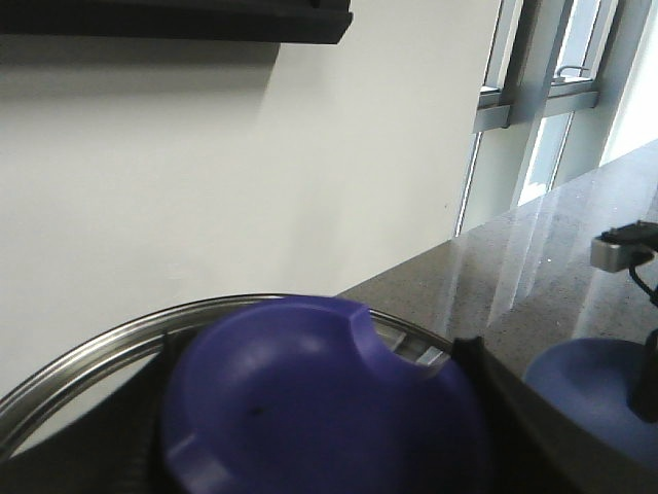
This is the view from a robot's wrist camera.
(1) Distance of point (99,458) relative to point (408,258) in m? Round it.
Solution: 0.69 metres
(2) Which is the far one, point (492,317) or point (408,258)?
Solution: Point (408,258)
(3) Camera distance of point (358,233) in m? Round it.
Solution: 0.61 metres
